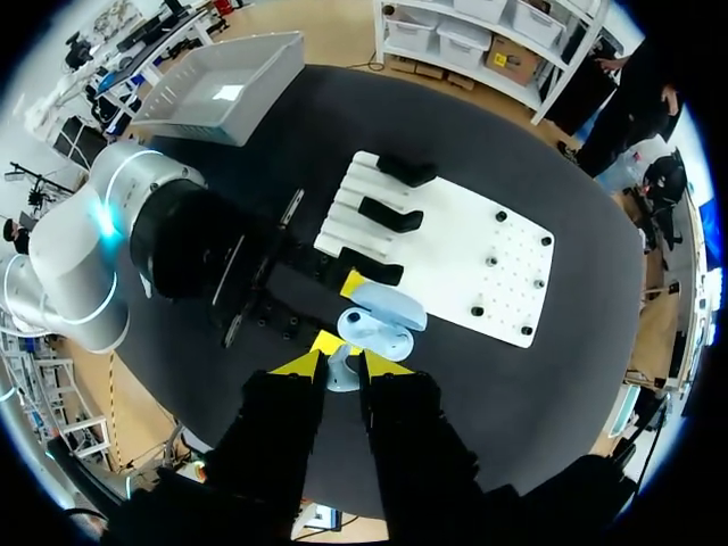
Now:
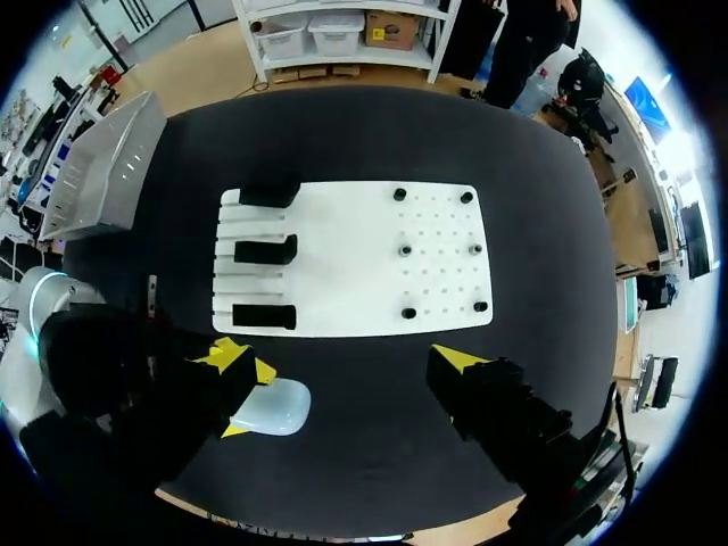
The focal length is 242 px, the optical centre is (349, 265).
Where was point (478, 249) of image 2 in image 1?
[541, 285]
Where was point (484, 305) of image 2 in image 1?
[529, 330]
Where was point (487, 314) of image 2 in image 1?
[528, 340]
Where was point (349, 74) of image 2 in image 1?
[462, 86]
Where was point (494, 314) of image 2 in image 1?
[532, 343]
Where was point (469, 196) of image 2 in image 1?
[548, 241]
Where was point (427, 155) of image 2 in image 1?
[528, 194]
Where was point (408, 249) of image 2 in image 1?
[494, 262]
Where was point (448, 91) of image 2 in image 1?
[547, 139]
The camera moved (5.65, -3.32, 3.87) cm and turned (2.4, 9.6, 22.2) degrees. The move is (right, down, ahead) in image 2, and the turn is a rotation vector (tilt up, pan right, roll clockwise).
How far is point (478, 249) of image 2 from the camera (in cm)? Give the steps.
Match in image 1: (541, 285)
Lens distortion: too large to triangulate
Depth by eye ≈ 22.5 cm
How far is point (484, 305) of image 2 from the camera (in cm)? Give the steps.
Match in image 1: (529, 330)
Lens distortion: too large to triangulate
Depth by eye ≈ 21.6 cm
